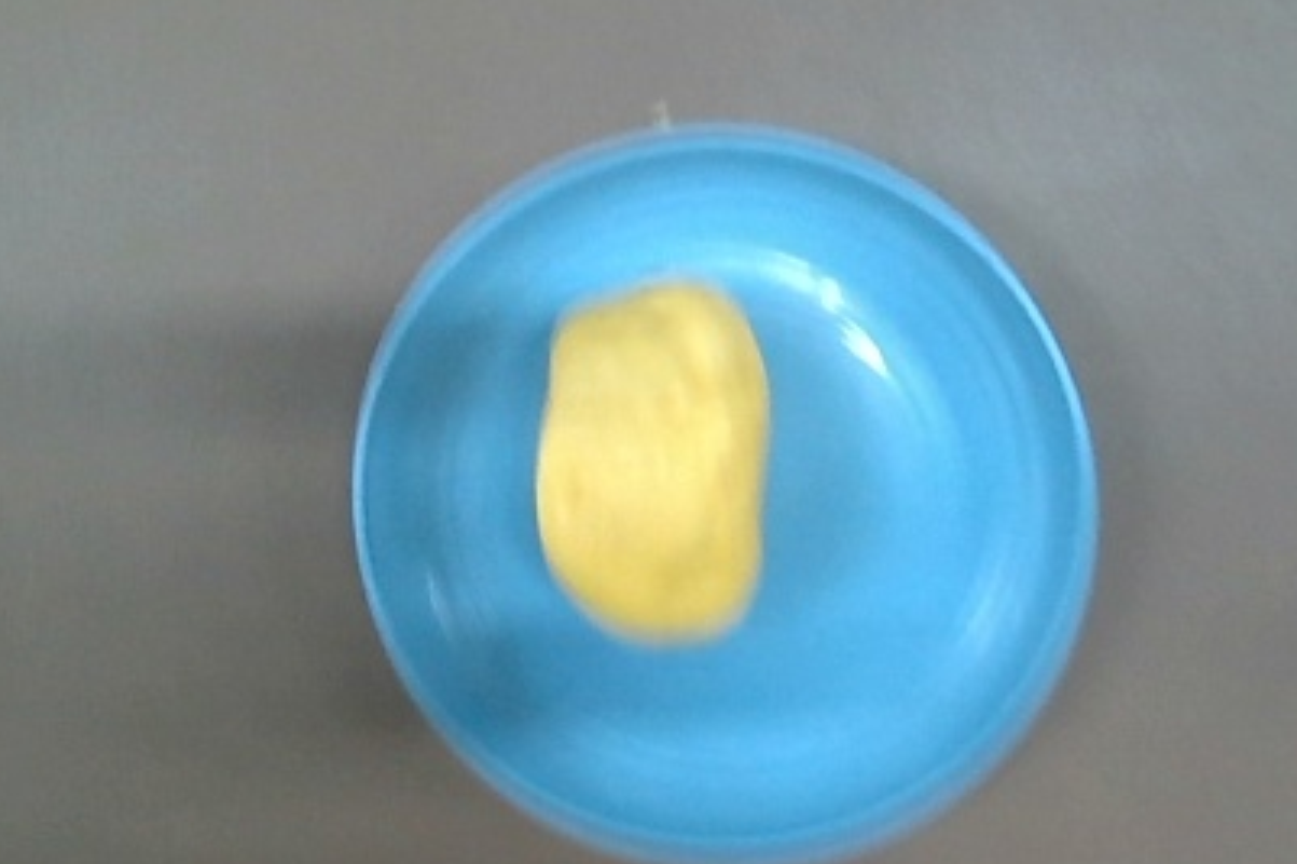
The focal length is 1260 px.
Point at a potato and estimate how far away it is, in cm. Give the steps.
Position in the image: (654, 461)
Edge pixels: (653, 286), (653, 642)
Size in the image = 642 − 286 = 356 px
Actual size ≈ 9.1 cm
Distance from the camera = focal length × actual size ÷ size in the image = 1260 × 9.1 ÷ 356 = 32.2 cm
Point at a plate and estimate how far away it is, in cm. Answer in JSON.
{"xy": [965, 548], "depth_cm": 34.2}
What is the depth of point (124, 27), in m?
0.34
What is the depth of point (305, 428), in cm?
35.5
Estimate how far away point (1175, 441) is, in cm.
34.1
